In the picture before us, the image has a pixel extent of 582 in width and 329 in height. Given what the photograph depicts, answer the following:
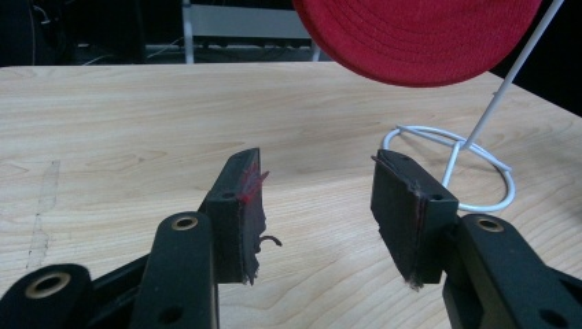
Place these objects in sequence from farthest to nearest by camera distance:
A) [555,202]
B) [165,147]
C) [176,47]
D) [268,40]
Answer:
[268,40]
[176,47]
[555,202]
[165,147]

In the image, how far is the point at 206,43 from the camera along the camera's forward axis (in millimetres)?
1961

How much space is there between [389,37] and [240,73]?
0.297 metres

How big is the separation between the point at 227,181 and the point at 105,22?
1.741m

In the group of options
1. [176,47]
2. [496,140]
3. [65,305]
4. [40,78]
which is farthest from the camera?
[176,47]

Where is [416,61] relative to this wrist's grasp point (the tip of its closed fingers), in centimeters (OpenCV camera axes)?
(5.8, -6.4, 4.7)

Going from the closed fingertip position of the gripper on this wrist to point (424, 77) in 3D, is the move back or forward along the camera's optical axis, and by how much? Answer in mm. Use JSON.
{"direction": "forward", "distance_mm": 49}

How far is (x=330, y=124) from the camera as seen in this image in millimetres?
349

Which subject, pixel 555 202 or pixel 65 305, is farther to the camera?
pixel 555 202

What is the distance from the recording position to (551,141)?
404 millimetres

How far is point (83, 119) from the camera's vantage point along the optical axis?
284 millimetres

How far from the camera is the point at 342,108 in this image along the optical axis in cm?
38.2

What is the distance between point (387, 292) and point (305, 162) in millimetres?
135

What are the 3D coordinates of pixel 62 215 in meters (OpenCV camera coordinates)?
(-0.154, 0.034, 0.199)

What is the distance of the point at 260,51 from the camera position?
208.7 centimetres

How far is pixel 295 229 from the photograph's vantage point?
0.222 metres

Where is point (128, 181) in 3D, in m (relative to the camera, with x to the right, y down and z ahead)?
(-0.127, 0.013, 0.232)

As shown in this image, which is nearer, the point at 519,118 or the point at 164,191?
the point at 164,191

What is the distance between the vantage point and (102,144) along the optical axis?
26.0 cm

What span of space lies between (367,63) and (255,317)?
0.150 metres

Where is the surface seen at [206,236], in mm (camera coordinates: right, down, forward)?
(-19, 16, 67)

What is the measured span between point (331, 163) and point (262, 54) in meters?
1.935

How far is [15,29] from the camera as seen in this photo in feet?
3.168

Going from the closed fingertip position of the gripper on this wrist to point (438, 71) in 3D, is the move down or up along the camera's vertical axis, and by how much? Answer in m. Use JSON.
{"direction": "up", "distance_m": 0.059}

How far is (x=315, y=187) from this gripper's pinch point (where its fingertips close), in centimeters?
14.8

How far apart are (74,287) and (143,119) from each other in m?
0.277

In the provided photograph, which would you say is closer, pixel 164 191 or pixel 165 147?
pixel 164 191
